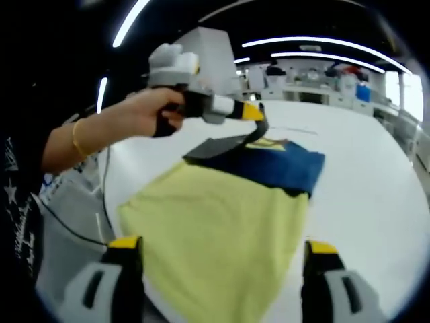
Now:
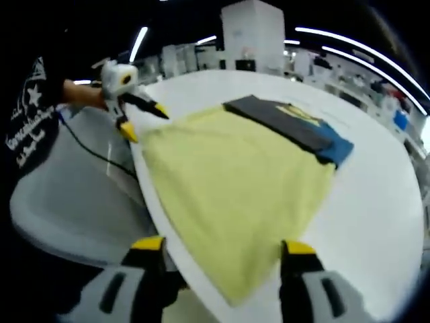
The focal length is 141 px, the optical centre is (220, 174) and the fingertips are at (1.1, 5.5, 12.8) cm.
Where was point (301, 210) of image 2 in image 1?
[276, 259]
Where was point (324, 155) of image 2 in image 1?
[294, 186]
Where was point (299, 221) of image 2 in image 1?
[276, 271]
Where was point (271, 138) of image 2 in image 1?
[235, 185]
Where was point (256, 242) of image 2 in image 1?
[237, 301]
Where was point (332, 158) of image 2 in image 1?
[303, 187]
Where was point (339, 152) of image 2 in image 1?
[310, 173]
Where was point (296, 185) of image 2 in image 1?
[267, 234]
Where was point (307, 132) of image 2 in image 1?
[272, 163]
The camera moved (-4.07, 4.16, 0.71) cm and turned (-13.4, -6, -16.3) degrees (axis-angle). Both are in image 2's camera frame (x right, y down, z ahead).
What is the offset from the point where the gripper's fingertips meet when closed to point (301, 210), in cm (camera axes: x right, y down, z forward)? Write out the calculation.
Match in image 1: (276, 259)
Lens distortion: too large to triangulate
Depth by eye: about 14.5 cm
Right of the camera: about 9.6 cm
Down from the camera: about 4.3 cm
Offset = (right, down, depth) - fingertips = (9.6, 4.3, 14.5) - (1.1, 5.5, 12.8) = (8.5, -1.2, 1.7) cm
Between the fingers? no
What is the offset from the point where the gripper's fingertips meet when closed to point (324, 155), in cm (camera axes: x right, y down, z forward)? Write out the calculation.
Match in image 1: (294, 186)
Lens distortion: too large to triangulate
Depth by eye: about 19.5 cm
Right of the camera: about 18.0 cm
Down from the camera: about -3.4 cm
Offset = (right, down, depth) - fingertips = (18.0, -3.4, 19.5) - (1.1, 5.5, 12.8) = (16.9, -8.9, 6.7) cm
Between the fingers? no
